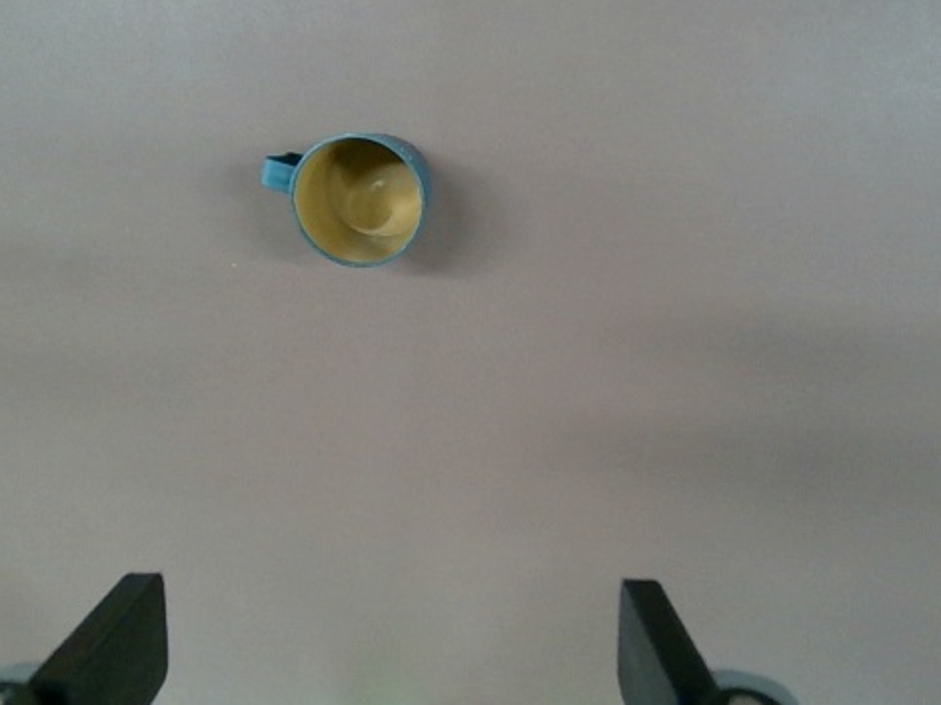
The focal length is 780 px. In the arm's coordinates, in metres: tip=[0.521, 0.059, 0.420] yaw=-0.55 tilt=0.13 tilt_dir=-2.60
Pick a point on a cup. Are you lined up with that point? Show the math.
Cup: pixel (358, 190)
Spot straight below the gripper: (465, 263)
Offset right in the image ≈ -0.076 m
Offset up in the image ≈ 0.054 m
Image right, in the arm's axes = (cos(yaw), sin(yaw)) = (cos(-0.55), sin(-0.55)) = (0.853, -0.523)
Image up, in the arm's axes = (-sin(yaw), cos(yaw)) = (0.523, 0.853)
Move = offset right * image right + offset up * image up = -0.076 * (0.853, -0.523) + 0.054 * (0.523, 0.853) = (-0.037, 0.086) m
Goal = tip + move = (0.521, 0.059) + (-0.037, 0.086) = (0.484, 0.145) m
Length of the move = sqrt((-0.037)^2 + 0.086^2) = 0.094 m
Lined up (within 0.02 m)? 0.094 >= 0.02, so no
